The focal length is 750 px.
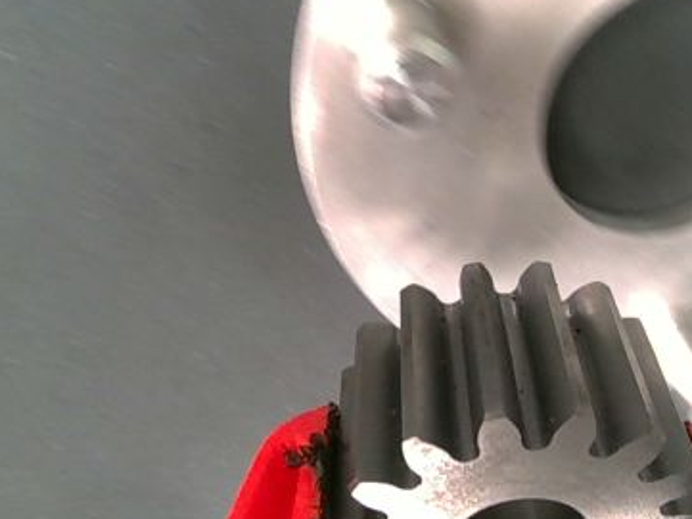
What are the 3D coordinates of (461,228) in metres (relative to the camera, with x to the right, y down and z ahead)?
(0.022, -0.006, 0.139)

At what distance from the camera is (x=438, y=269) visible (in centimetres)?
14.3

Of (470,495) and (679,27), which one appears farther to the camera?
(679,27)

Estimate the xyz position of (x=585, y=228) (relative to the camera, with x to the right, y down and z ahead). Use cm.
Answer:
(4.6, -0.6, 13.9)

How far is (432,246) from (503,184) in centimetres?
1.8

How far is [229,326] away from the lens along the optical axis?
158 millimetres

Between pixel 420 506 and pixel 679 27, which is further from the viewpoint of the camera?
pixel 679 27

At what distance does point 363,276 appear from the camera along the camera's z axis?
14.5cm

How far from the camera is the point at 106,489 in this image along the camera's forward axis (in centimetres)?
18.4

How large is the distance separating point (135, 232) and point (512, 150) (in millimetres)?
72

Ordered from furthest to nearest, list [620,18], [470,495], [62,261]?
[62,261]
[620,18]
[470,495]

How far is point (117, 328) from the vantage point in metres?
0.158

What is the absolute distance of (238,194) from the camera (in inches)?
5.56

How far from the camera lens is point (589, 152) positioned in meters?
0.137

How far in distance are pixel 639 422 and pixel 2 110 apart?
114mm

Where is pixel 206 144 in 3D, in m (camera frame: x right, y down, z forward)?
(-0.024, -0.020, 0.136)

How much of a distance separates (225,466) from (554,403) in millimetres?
124

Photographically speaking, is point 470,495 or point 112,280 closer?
point 470,495

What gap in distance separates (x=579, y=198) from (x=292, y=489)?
0.289 feet

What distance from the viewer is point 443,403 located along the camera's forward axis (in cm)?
7.7

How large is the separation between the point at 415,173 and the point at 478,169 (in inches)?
0.45

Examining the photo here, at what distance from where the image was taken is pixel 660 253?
0.142 m

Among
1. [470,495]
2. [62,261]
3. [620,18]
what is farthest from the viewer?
[62,261]
